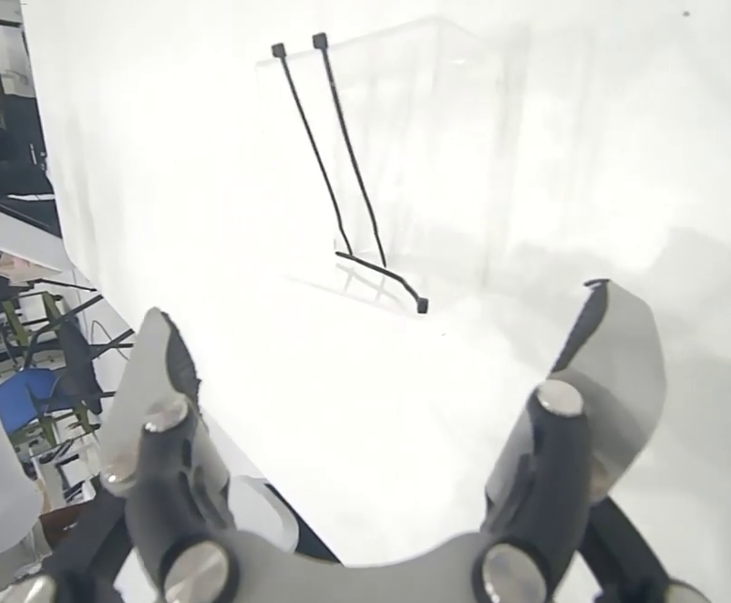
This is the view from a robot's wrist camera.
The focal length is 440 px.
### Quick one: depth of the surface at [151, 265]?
16.5 in

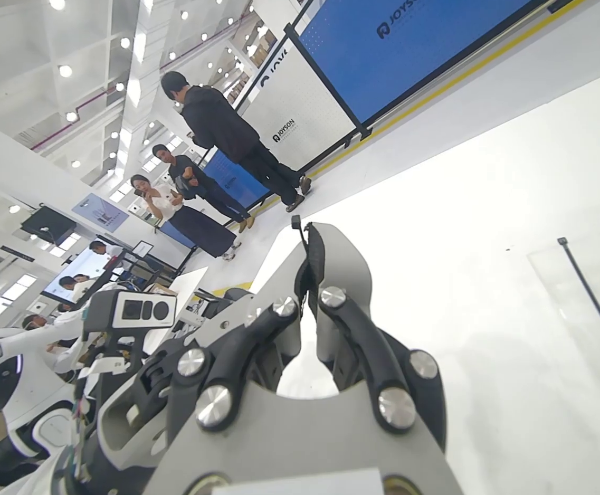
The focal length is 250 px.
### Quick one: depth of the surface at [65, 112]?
164.9 in

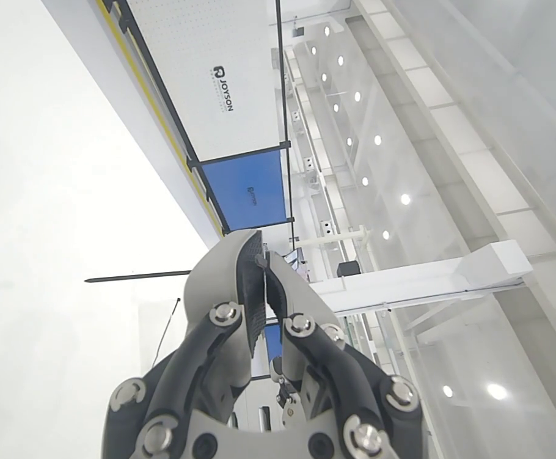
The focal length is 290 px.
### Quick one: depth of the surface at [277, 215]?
128.7 in

